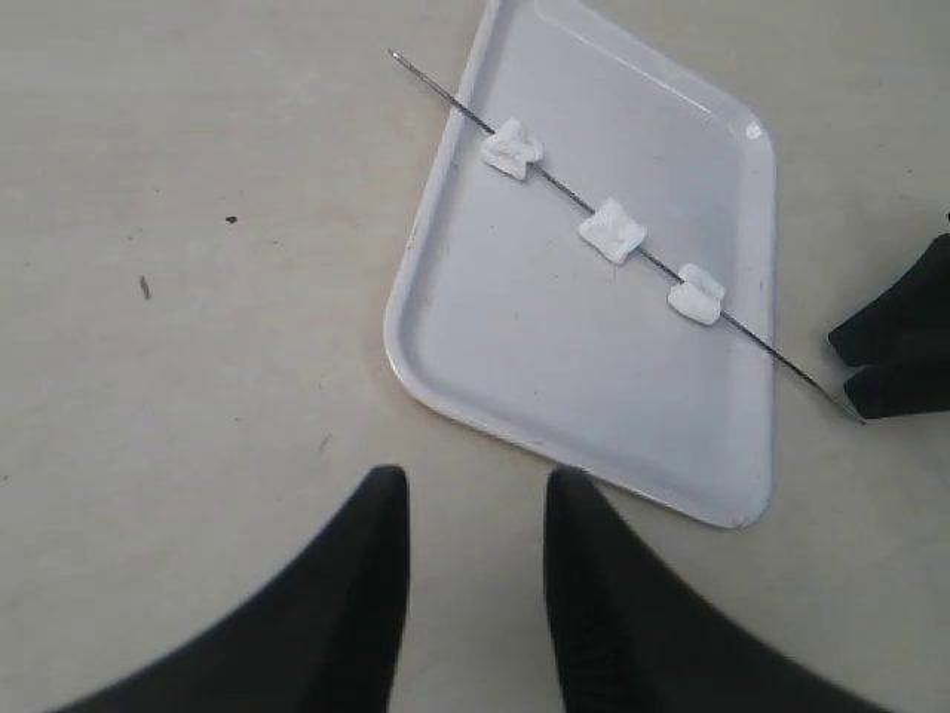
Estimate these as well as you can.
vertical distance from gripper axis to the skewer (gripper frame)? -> 0.2 inches up
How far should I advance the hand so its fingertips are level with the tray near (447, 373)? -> about 6.5 inches
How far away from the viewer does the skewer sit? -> about 14.2 inches
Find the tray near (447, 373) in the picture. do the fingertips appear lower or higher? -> lower
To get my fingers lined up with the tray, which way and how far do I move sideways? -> 0.5 inches to the left
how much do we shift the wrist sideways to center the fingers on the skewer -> 1.7 inches to the right
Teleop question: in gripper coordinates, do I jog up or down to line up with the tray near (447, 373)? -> down
